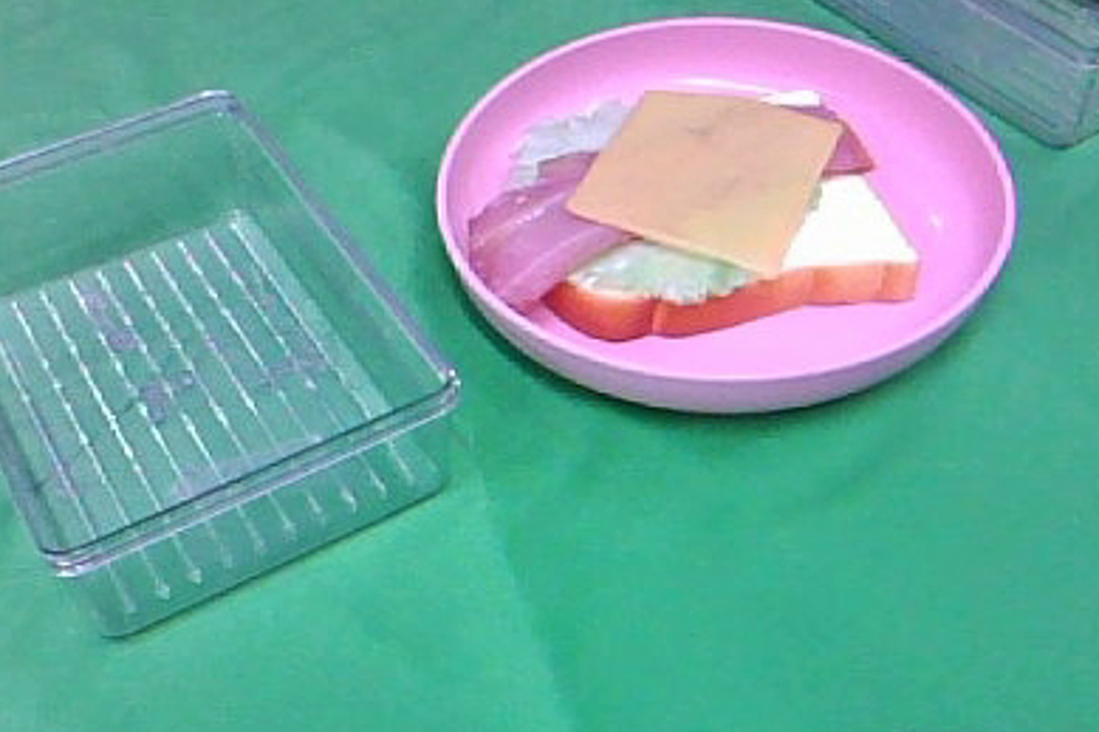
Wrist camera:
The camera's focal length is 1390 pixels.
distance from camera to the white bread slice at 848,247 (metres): 0.502
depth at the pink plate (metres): 0.536
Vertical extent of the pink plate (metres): 0.031
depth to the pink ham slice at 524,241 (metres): 0.509
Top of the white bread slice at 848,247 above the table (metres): 0.024
